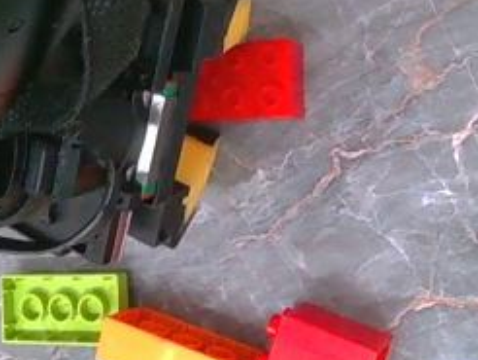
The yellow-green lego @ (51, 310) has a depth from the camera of 13.7 in.
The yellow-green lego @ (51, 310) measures 1.2 in across.
